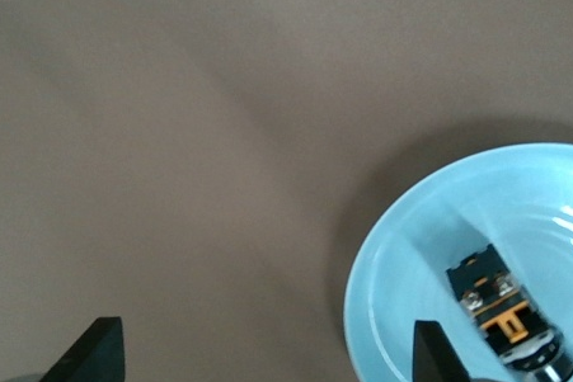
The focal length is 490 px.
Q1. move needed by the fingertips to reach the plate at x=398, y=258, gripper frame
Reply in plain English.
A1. Go 6.4 centimetres to the right, 0.1 centimetres up and 10.0 centimetres forward.

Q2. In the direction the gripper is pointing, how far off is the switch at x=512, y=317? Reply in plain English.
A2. About 6.5 centimetres.

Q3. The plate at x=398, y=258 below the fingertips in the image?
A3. No.

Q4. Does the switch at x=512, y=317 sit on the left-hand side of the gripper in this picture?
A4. No

